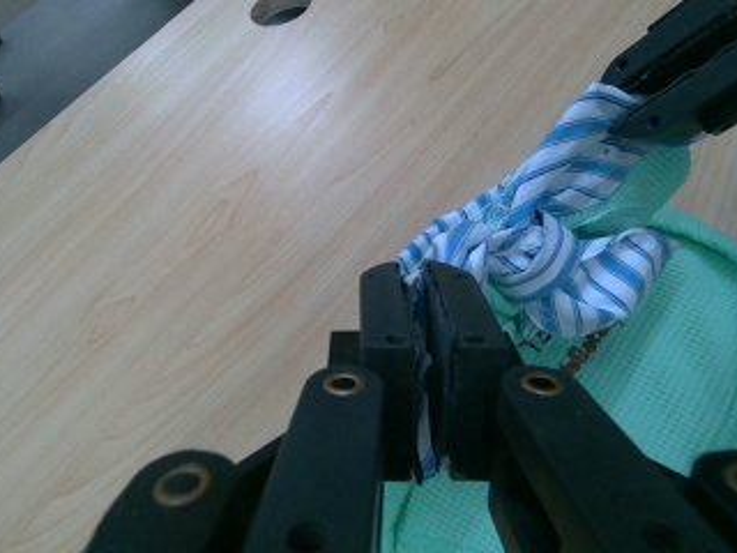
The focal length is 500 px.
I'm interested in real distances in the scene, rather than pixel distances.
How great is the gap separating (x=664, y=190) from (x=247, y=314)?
0.181 meters

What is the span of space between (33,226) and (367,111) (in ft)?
0.718

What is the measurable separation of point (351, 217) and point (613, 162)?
5.61 inches

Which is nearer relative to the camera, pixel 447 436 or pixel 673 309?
pixel 447 436

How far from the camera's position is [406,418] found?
0.260 feet

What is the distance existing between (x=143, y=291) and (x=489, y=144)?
20.0 centimetres

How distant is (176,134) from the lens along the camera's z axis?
324mm

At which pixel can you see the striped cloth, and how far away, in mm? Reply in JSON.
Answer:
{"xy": [553, 261], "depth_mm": 134}

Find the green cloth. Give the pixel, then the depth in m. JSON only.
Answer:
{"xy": [703, 355], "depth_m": 0.188}

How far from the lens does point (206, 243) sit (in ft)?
0.893

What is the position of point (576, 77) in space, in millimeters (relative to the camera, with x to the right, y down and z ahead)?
(116, -111, 279)

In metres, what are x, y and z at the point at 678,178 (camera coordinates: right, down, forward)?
(0.094, -0.030, 0.152)

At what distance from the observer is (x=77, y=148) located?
1.107ft

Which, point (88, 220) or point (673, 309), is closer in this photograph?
point (673, 309)

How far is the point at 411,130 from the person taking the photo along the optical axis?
284mm

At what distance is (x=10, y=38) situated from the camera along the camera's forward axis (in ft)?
5.029

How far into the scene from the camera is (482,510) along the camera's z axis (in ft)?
0.588

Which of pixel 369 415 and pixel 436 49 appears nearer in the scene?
pixel 369 415

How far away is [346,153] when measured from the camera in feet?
0.934
